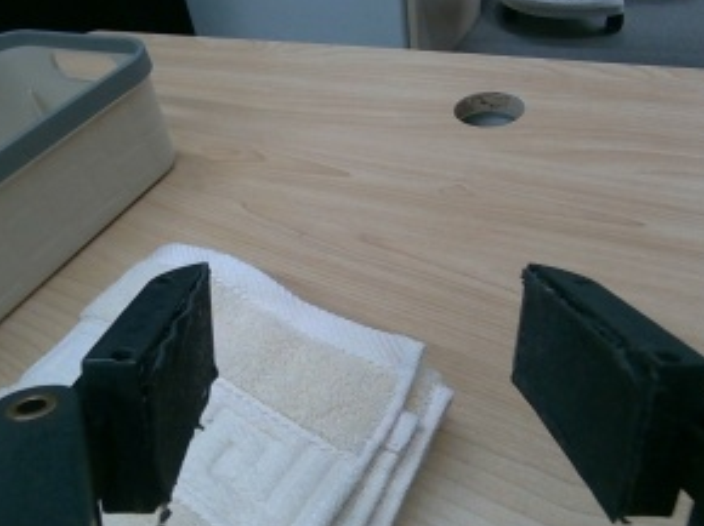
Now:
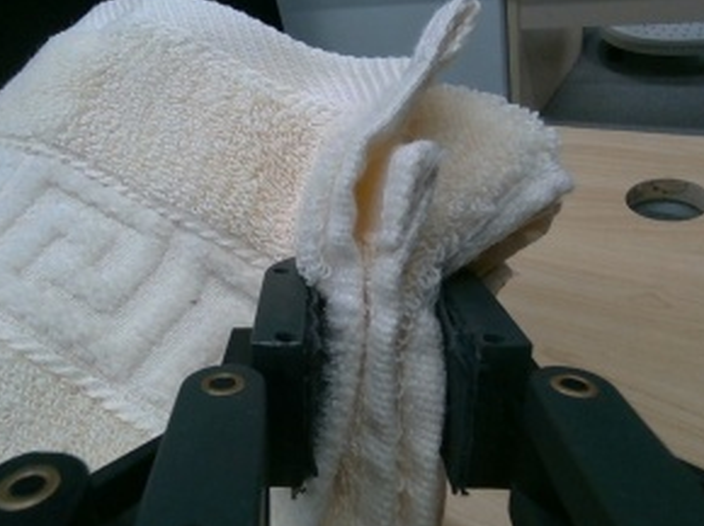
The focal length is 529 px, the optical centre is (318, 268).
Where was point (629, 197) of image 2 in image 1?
[459, 109]
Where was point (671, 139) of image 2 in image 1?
[502, 60]
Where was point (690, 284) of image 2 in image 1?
[492, 177]
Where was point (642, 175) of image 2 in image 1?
[471, 89]
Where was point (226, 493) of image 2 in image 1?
on the gripper
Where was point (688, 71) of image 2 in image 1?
[572, 34]
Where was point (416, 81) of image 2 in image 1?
moved
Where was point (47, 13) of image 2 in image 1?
out of view
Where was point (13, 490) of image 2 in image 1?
on the gripper
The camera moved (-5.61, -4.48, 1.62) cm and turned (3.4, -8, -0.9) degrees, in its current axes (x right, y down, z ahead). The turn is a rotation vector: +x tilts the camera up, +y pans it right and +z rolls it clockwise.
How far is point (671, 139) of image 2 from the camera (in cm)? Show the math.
Match in image 1: (502, 60)
Lens distortion: small
Without the rotation = (502, 60) rotated by (-3.4, 8, 0.9) degrees = (588, 88)
Shift in x = 588 − 671 = -83 px
Pixels from centre = 588 − 318 = 270 px
Depth = (focal length × move right − pixels from centre × move ahead) / shift = (529 × (-5.61) − 270 × 1.62) / (-83) = (-2967.69 − 437.4) / (-83) = -3405.09 / (-83) = 41.0 cm
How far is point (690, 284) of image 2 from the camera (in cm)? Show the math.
Match in image 1: (492, 177)
Lens distortion: small
Without the rotation = (492, 177) rotated by (-3.4, 8, 0.9) degrees = (578, 208)
Shift in x = 578 − 690 = -112 px
Pixels from centre = 578 − 318 = 260 px
Depth = (focal length × move right − pixels from centre × move ahead) / shift = (529 × (-5.61) − 260 × 1.62) / (-112) = (-2967.69 − 421.2) / (-112) = -3388.89 / (-112) = 30.3 cm
